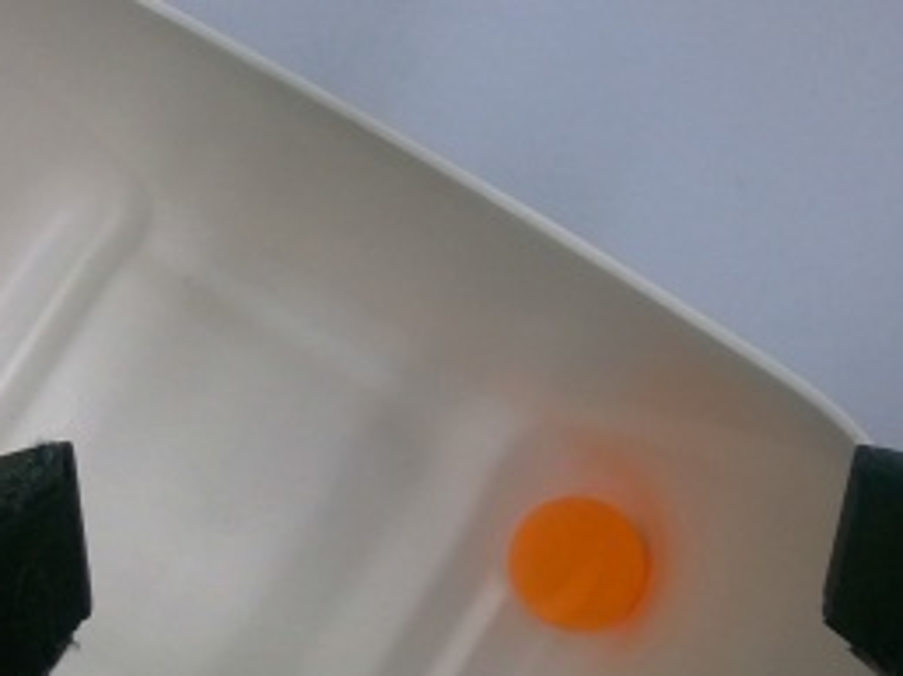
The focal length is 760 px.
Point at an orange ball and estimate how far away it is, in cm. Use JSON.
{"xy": [582, 565], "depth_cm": 24.7}
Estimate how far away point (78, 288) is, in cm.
27.4
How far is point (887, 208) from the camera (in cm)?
25.4
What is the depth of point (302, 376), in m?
0.26
